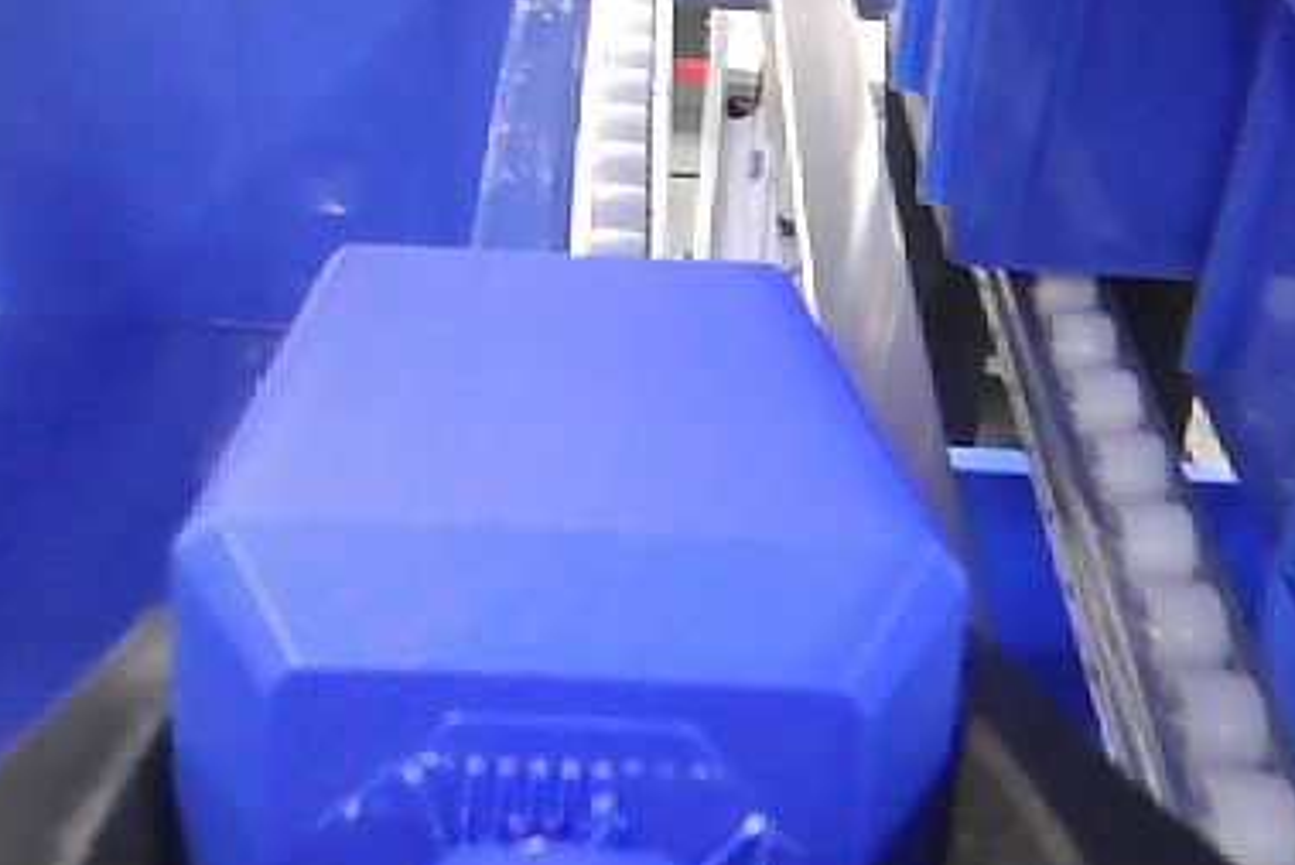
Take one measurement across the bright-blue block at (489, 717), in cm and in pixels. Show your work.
True size ~ 4.3 cm
Opposite edges: (175, 717), (958, 717)
Size in pixels = 958 - 175 = 783 px
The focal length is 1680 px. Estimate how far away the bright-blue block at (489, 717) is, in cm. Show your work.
Depth = focal length * true size / size in pixels = 1680 * 4.3 / 783 = 9.2 cm
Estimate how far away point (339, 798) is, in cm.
8.4
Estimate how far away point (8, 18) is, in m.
0.543
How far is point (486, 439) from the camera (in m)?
0.103
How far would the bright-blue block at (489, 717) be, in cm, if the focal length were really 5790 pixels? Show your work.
Depth = focal length * true size / size in pixels = 5790 * 4.3 / 783 = 31.8 cm
